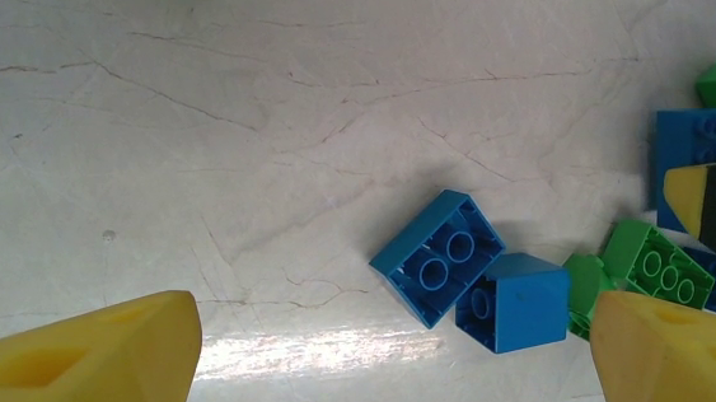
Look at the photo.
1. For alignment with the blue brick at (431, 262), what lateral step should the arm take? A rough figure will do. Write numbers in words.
right by sixteen millimetres
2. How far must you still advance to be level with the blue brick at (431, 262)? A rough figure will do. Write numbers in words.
ninety-five millimetres
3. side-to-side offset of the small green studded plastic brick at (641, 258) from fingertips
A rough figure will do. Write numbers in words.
right by one hundred twenty-eight millimetres
